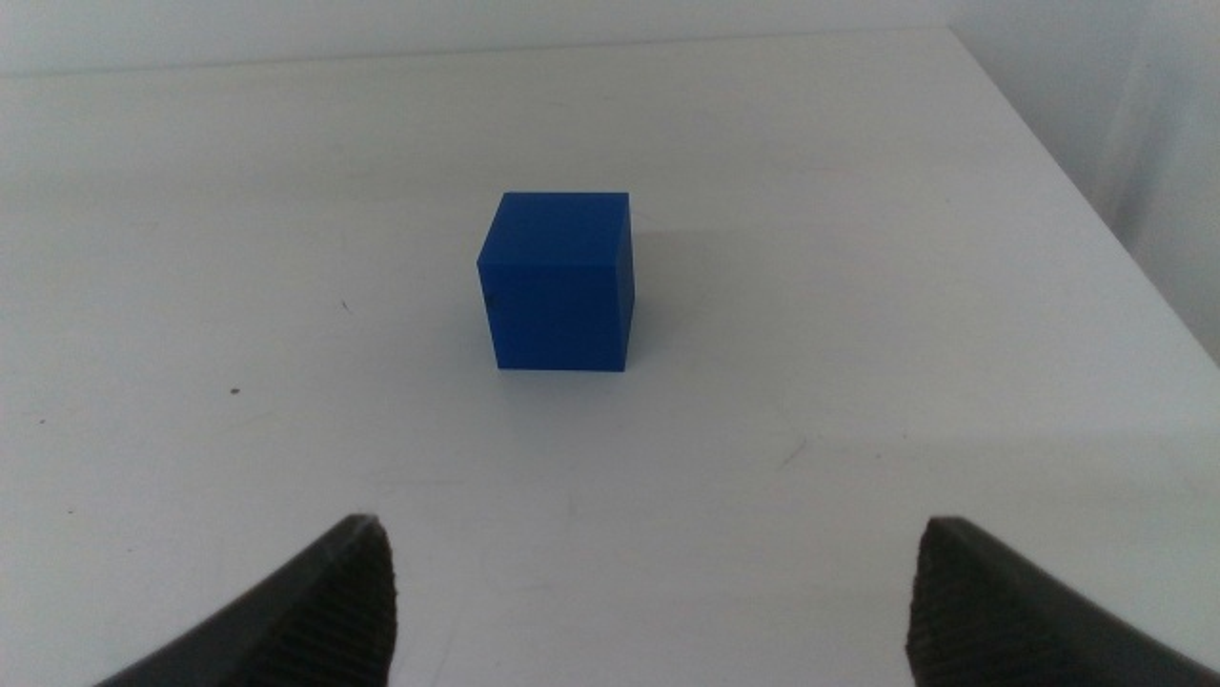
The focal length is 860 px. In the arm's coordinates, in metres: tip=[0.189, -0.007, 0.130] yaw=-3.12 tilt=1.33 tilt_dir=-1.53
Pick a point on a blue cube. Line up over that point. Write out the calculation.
Blue cube: at (555, 281)
Spot straight below the gripper: below the picture
Offset right in the picture ≈ -0.030 m
Offset up in the picture ≈ 0.191 m
Picture right, in the arm's axes = (cos(yaw), sin(yaw)) = (cos(-3.12), sin(-3.12)) = (-1.000, -0.022)
Picture up, in the arm's axes = (-sin(yaw), cos(yaw)) = (0.022, -1.000)
Move = offset right × picture right + offset up × picture up = -0.030 × (-1.000, -0.022) + 0.191 × (0.022, -1.000) = (0.034, -0.190) m
New position = tip + move = (0.189, -0.007) + (0.034, -0.190) = (0.223, -0.197) m
Distance to move = √(0.034² + (-0.190)²) = 0.193 m
Already lined up (within 0.02 m)? 0.193 ≥ 0.02, so no
